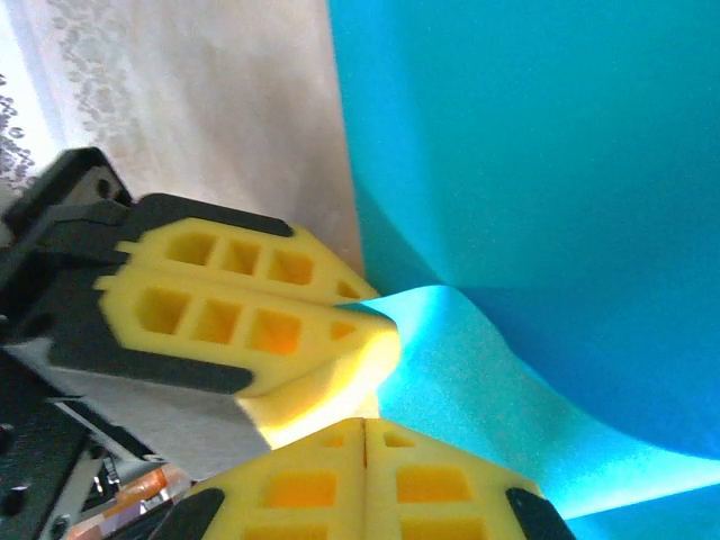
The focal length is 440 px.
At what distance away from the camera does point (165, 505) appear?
752mm

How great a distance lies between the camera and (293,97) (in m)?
0.119

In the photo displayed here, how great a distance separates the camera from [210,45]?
148mm

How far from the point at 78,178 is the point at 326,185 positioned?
74 mm

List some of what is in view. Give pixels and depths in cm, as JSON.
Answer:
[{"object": "sheet", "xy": [541, 146], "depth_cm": 7.0}]

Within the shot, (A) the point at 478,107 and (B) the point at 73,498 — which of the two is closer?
(A) the point at 478,107

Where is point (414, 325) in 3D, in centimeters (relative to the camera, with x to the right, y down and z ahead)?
(1.3, 1.2, 10.3)

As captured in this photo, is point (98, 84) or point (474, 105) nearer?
point (474, 105)

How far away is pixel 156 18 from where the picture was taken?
18.0 cm

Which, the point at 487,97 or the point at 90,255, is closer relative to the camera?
the point at 487,97

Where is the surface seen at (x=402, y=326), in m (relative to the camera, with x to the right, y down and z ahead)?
(0.010, 0.012, 0.103)

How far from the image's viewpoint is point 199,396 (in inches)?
3.29

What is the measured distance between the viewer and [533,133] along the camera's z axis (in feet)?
0.230

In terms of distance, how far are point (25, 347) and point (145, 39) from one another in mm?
168

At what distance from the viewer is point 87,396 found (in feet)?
0.281

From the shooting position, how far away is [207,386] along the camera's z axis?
0.083 meters

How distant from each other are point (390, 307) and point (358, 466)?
3.9cm

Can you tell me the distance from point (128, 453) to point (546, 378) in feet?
0.364
